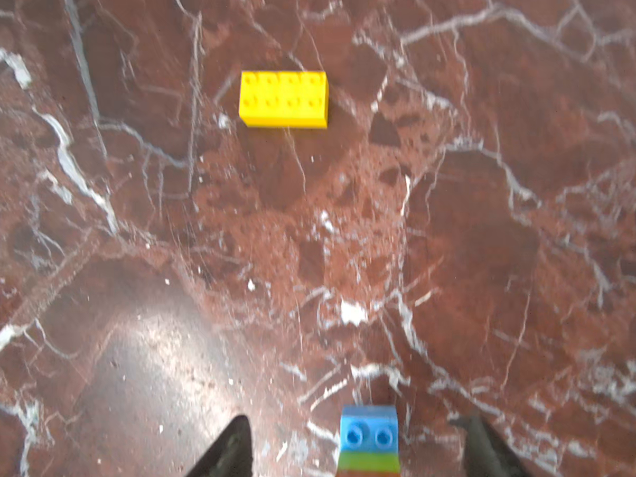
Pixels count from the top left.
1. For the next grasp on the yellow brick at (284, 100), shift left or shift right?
Left
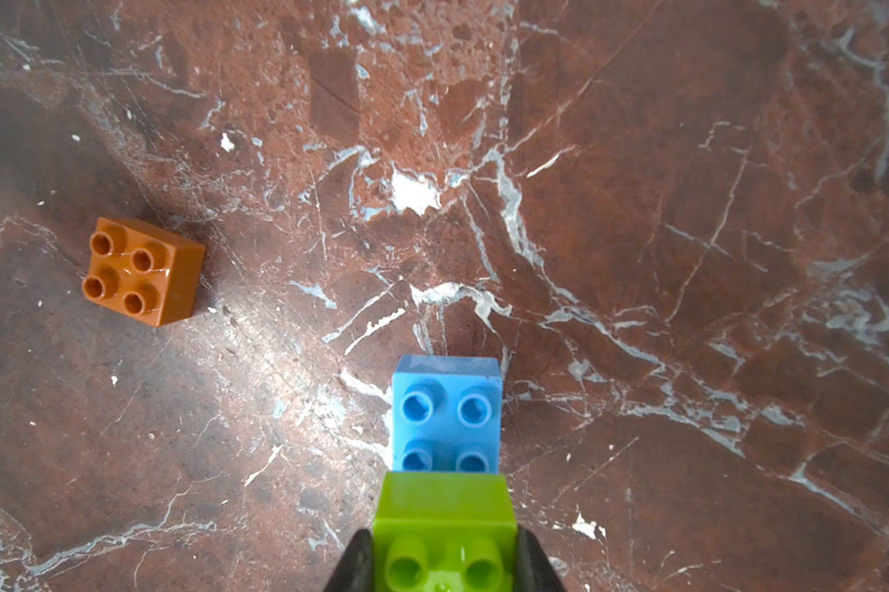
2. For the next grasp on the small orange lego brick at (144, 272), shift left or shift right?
Left
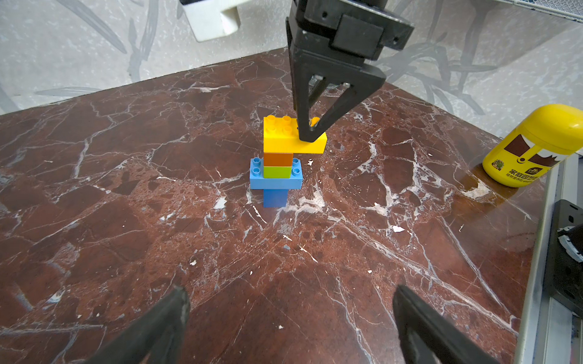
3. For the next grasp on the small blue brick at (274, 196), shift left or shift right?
Left
